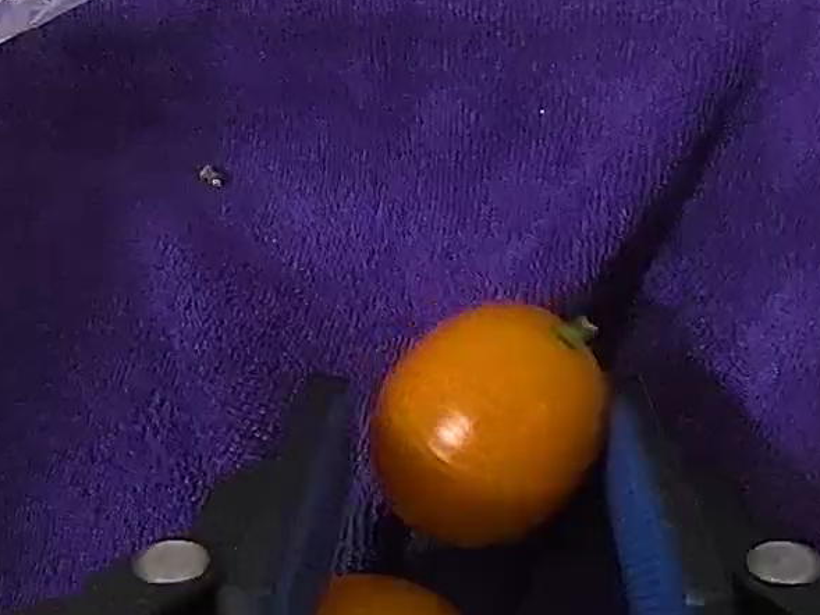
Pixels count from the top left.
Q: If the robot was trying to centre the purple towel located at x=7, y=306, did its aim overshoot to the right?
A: yes
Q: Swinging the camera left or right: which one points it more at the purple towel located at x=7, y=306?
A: left
